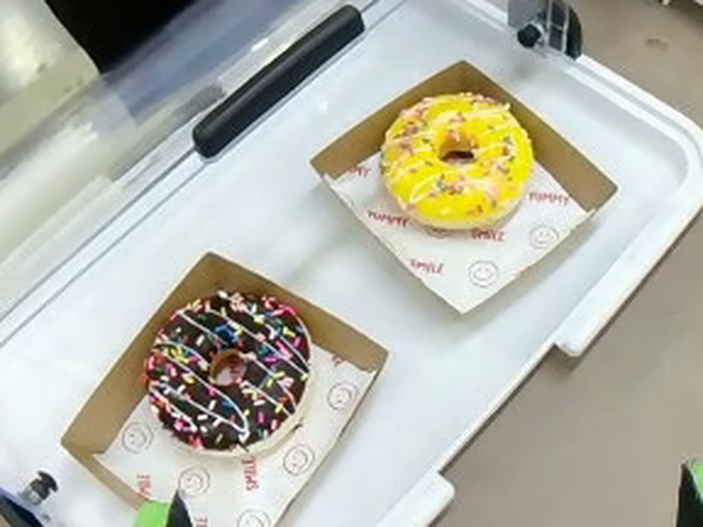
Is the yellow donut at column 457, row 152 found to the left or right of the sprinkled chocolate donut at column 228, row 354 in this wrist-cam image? Right.
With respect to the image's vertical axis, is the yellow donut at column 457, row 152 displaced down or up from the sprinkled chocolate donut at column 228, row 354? Up.
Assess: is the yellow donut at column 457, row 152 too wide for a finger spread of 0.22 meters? No.
